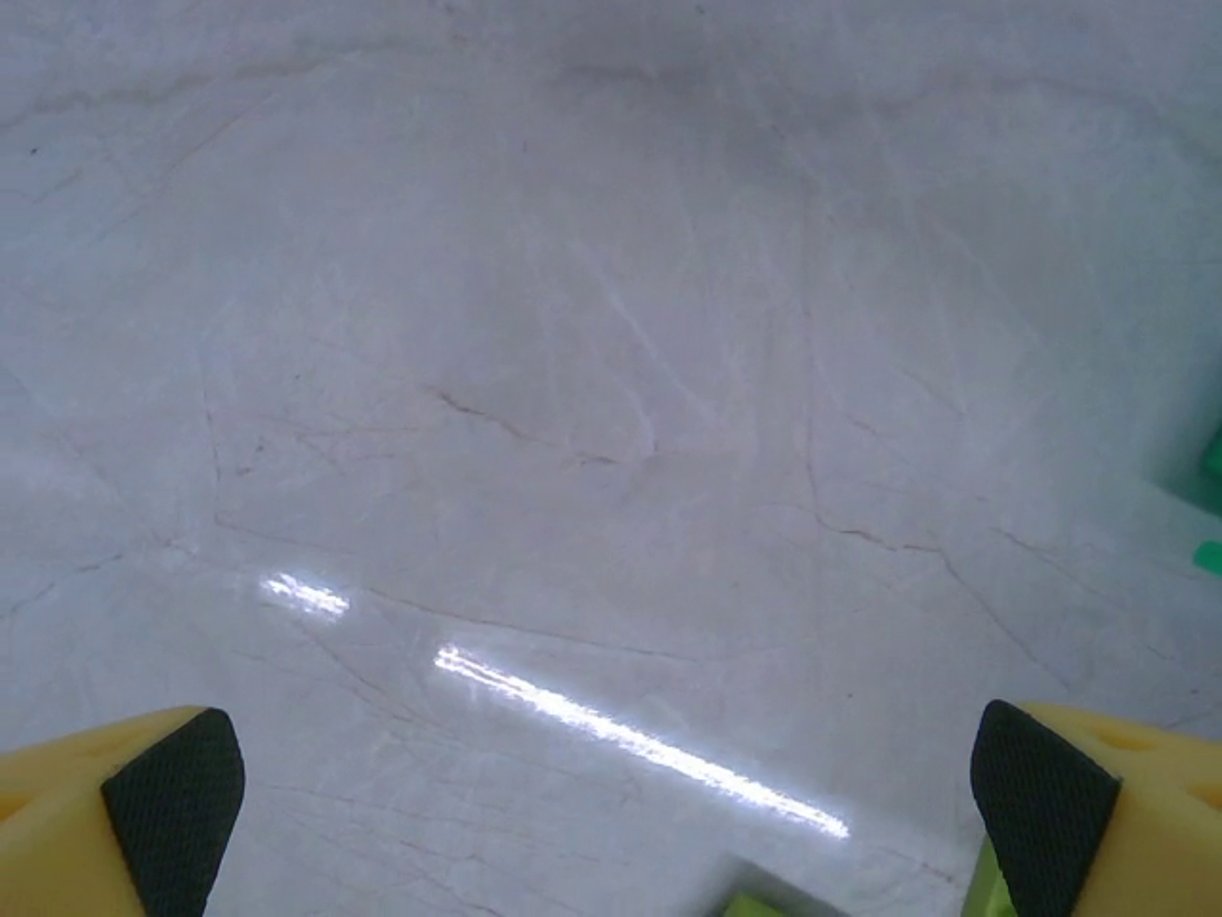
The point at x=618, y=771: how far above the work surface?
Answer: 0.0 cm
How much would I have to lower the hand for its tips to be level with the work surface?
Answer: 10.1 cm
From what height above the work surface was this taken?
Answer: 18.5 cm
